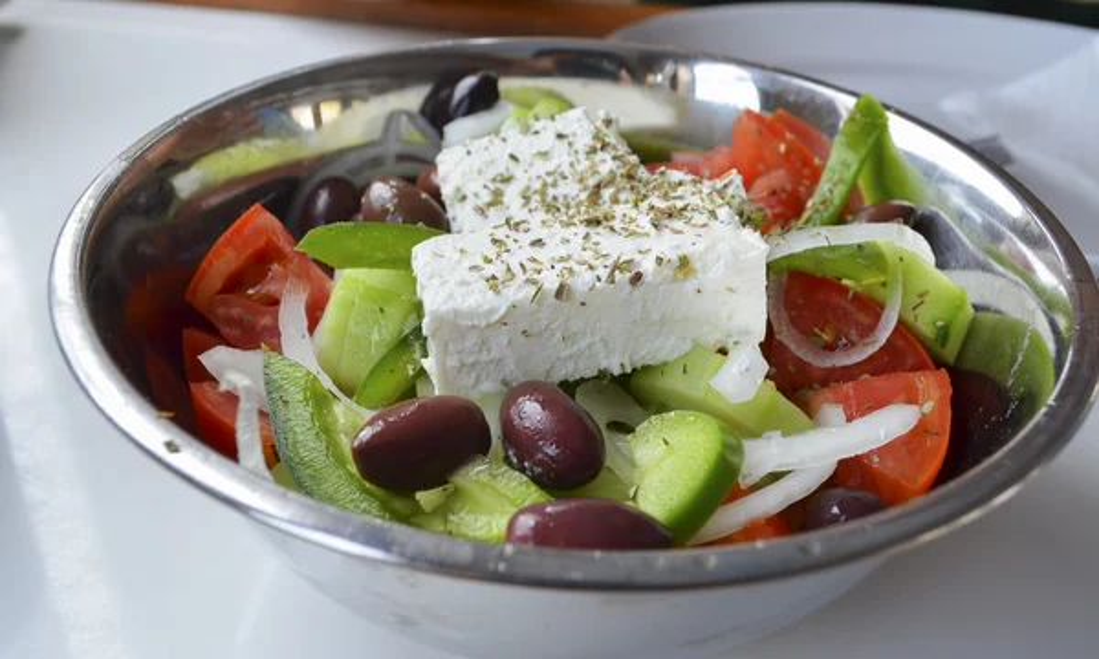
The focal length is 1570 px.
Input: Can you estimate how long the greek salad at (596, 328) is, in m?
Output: 0.164
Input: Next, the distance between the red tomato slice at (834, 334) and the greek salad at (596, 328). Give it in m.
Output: 0.054
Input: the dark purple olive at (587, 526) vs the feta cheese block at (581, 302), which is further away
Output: feta cheese block
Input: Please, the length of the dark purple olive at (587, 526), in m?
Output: 0.025
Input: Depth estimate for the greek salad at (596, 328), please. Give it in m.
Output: 0.295
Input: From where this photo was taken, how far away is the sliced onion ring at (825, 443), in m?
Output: 0.284
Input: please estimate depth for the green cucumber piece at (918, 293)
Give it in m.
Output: 0.318
